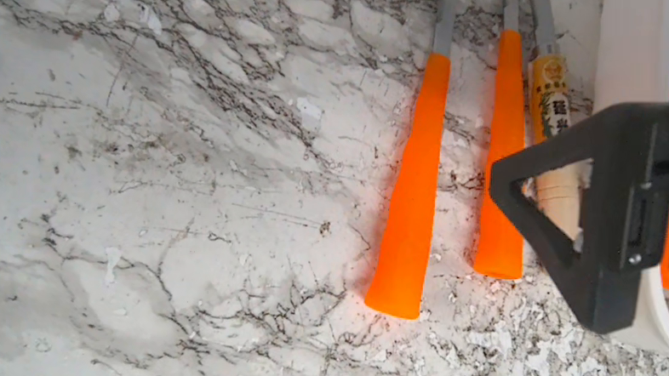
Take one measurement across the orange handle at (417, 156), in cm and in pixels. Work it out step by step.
Physical size: about 14.3 cm
Endpoints: (390, 314), (436, 54)
Apparent size = sqrt((436 - 390)^2 + (314 - 54)^2) = 264 px
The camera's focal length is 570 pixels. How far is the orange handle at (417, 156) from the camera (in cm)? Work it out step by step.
Depth = focal length * physical size / apparent size = 570 * 14.3 / 264 = 30.9 cm
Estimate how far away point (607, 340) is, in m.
0.368
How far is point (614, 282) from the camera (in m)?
0.168
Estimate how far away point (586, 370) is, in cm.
36.0
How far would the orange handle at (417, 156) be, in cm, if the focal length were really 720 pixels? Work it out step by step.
Depth = focal length * physical size / apparent size = 720 * 14.3 / 264 = 39.0 cm
